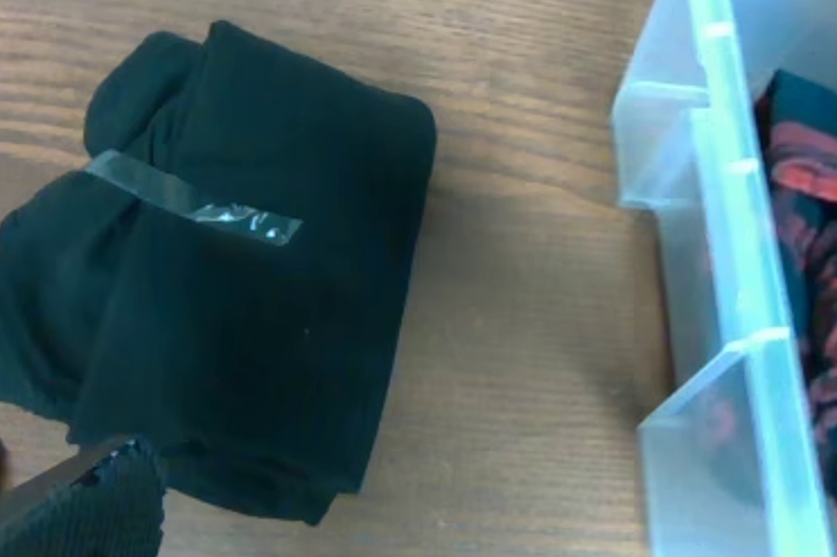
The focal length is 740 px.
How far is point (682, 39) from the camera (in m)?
0.274
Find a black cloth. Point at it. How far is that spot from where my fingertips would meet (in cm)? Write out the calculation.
Where the fingertips would meet: pixel (488, 468), depth ≈ 9.5 cm
Black cloth: pixel (190, 334), depth ≈ 24.4 cm
Forward = object depth - fingertip depth = 24.4 - 9.5 = 14.9 cm
Right of the fingertips ≈ -10.1 cm
Down from the fingertips ≈ 0.8 cm
Distance = sqrt(forward^2 + right^2 + down^2) = sqrt(14.9^2 + (-10.1)^2 + 0.8^2) = 18.0 cm
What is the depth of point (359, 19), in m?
0.377
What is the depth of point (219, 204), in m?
0.269
